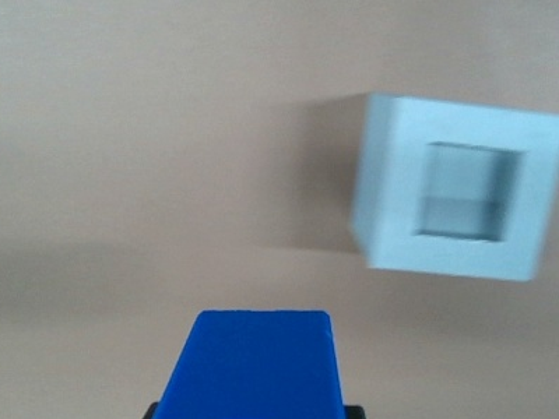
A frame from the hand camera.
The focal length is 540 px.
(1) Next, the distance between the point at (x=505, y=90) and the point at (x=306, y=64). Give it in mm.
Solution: It's about 129 millimetres.
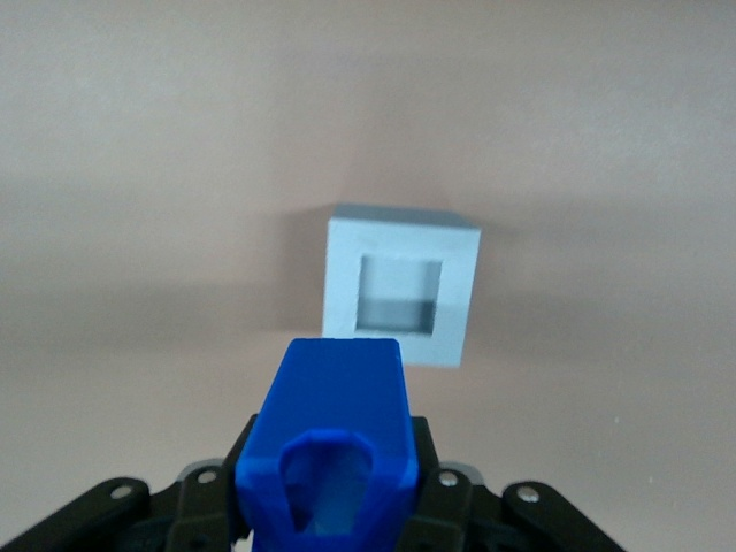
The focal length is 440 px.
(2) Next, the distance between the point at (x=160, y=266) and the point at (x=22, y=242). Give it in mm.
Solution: It's about 104 millimetres.
